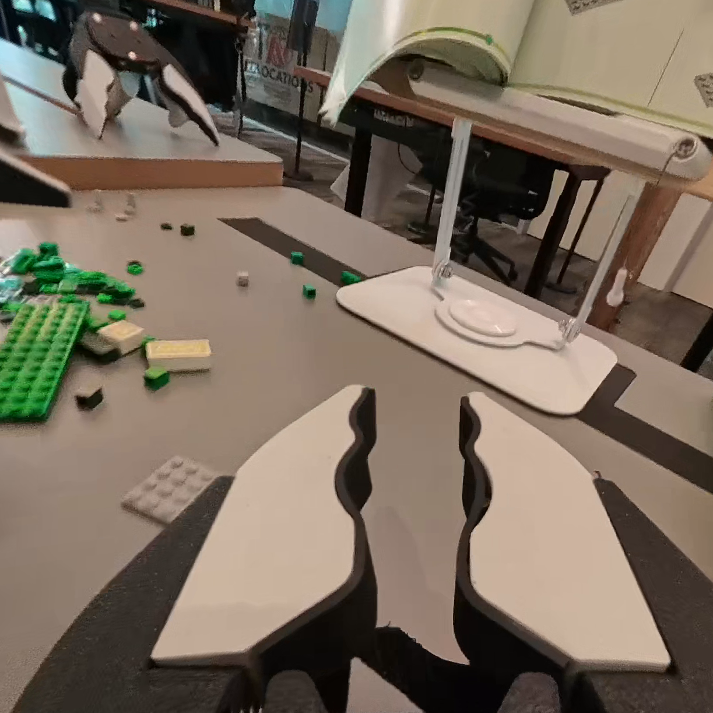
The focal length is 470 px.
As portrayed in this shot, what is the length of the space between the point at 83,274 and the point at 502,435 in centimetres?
35.1

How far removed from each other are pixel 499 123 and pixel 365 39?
101 mm

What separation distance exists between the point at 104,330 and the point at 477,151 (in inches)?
64.24

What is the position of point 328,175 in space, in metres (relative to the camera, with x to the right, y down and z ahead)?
(-0.171, -1.415, 4.157)

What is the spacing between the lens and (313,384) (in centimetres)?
30.2

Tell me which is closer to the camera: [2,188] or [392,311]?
[2,188]

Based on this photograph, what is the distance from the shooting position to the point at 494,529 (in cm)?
7.6

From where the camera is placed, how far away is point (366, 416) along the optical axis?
122 millimetres

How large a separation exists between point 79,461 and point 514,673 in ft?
0.709

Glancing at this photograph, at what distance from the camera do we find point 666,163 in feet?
0.887

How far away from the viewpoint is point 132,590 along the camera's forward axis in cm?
7.1

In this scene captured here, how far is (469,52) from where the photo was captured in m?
0.305

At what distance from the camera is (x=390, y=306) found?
1.363ft

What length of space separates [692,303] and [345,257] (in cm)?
351.3

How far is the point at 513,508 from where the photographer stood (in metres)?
0.080

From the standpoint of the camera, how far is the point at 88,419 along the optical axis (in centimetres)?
24.7

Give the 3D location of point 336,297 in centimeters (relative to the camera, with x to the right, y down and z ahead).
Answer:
(-1.2, -4.5, 41.4)

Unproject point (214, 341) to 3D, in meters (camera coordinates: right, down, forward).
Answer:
(-0.089, -0.006, 0.329)

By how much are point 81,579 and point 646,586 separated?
18.5 cm
